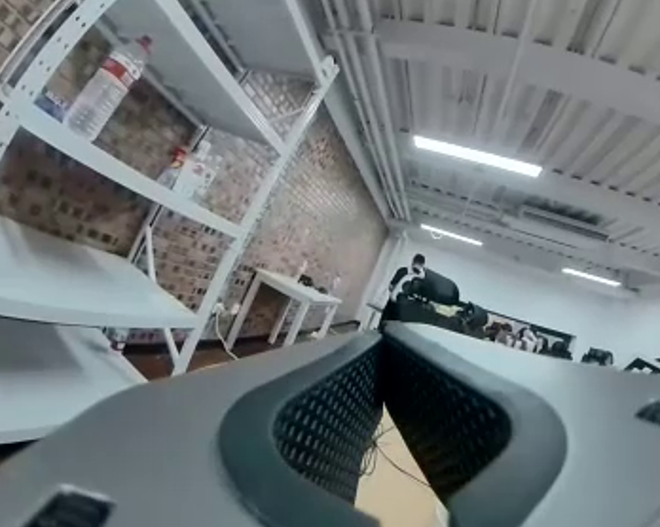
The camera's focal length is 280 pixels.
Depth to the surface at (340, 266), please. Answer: Roughly 4.33 m.
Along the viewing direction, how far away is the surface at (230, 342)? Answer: The surface at (230, 342) sits about 2.48 m away.
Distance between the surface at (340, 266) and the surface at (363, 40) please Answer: About 3.11 m.
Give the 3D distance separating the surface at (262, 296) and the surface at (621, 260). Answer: About 5.08 m.
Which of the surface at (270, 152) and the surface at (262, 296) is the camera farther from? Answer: Farther: the surface at (262, 296)
